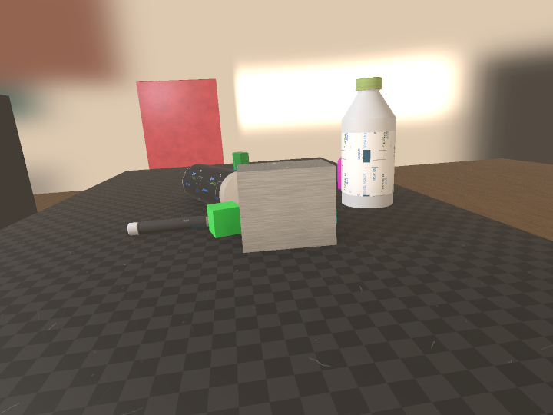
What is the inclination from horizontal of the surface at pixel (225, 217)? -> About 90 degrees.
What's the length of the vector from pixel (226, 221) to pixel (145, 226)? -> About 8.9 centimetres.
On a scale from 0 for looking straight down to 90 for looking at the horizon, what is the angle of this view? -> About 75 degrees.
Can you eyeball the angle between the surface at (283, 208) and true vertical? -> About 0 degrees.
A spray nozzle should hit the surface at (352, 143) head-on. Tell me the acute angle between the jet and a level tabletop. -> About 0 degrees.
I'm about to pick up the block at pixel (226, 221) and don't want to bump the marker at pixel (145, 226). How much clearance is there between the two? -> About 0.5 centimetres.
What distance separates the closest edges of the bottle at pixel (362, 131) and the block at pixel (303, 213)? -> About 8.4 centimetres.
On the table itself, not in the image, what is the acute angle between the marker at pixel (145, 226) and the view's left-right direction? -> About 10 degrees.
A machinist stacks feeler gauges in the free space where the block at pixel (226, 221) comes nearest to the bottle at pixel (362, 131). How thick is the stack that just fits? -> About 14.8 centimetres.
